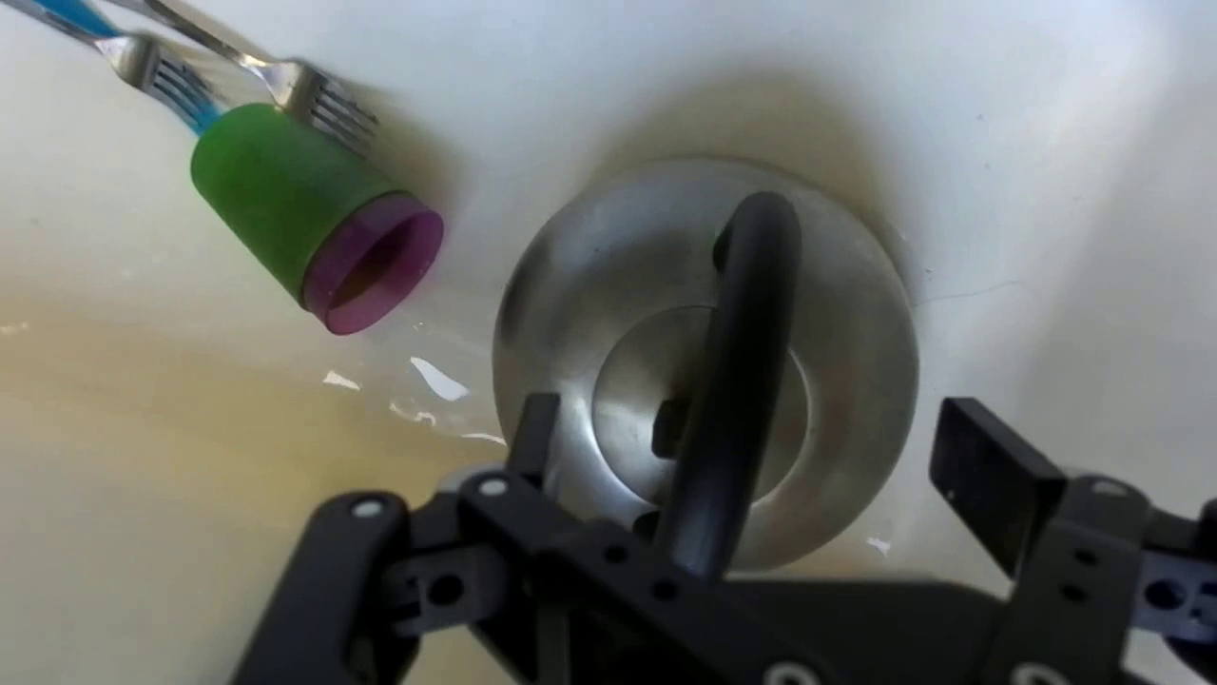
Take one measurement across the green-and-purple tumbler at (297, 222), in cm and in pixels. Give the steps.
True span: about 6.7 cm
Edge pixels: (261, 262), (357, 157)
Span in the image = sqrt((357 - 261)^2 + (262 - 157)^2) = 142 px
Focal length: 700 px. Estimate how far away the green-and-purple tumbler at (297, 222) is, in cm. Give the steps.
Depth = focal length * true span / span in the image = 700 * 6.7 / 142 = 33.0 cm
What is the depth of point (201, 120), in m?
0.37
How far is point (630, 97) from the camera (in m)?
0.35
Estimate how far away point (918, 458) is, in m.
0.37
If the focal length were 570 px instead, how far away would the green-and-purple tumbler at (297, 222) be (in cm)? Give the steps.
Depth = focal length * true span / span in the image = 570 * 6.7 / 142 = 26.9 cm
